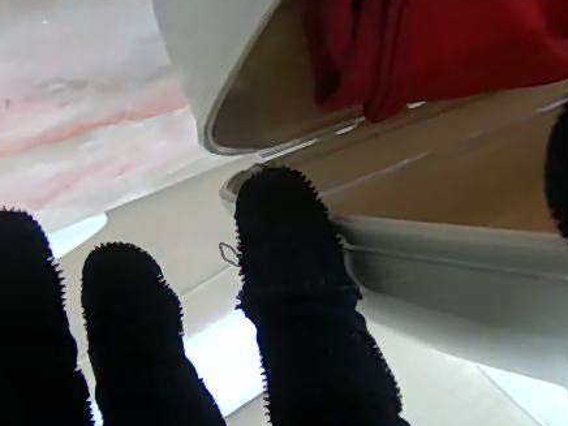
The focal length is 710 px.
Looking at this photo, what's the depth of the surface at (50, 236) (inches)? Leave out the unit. 17.8
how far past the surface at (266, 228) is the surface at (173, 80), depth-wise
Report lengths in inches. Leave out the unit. 7.8
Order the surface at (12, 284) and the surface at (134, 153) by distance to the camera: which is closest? surface at (12, 284)
